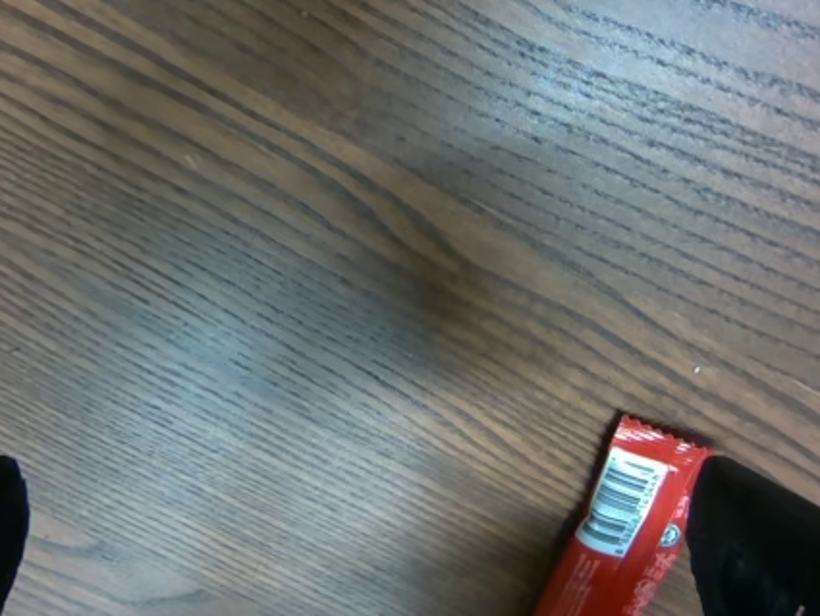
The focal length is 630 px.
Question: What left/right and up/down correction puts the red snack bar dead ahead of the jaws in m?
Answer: right: 0.087 metres, down: 0.089 metres

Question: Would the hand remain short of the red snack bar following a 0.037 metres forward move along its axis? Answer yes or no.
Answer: yes

